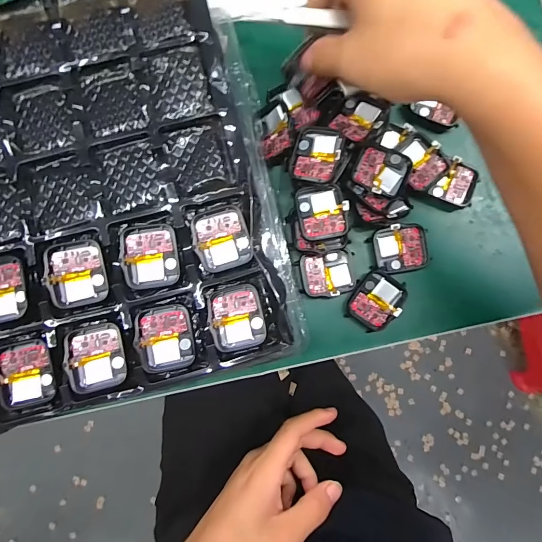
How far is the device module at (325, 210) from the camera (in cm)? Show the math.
Edges: (322, 186), (322, 240)
Real size: about 4.1 cm
Apparent size = 240 - 186 = 54 px
Focal length: about 350 px
Depth = focal length * real size / apparent size = 350 * 4.1 / 54 = 26.6 cm
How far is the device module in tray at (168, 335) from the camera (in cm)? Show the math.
Edges: (164, 307), (164, 372)
Real size: about 4.4 cm
Apparent size = 372 - 307 = 65 px
Depth = focal length * real size / apparent size = 350 * 4.4 / 65 = 23.7 cm
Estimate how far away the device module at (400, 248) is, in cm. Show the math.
Edges: (373, 248), (427, 248)
Real size: about 4.4 cm
Apparent size = 427 - 373 = 54 px
Depth = focal length * real size / apparent size = 350 * 4.4 / 54 = 28.5 cm
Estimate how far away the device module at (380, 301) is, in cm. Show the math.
Edges: (393, 278), (362, 325)
Real size: about 4.5 cm
Apparent size = sqrt((393 - 362)^2 + (325 - 278)^2) = 56 px
Depth = focal length * real size / apparent size = 350 * 4.5 / 56 = 28.1 cm
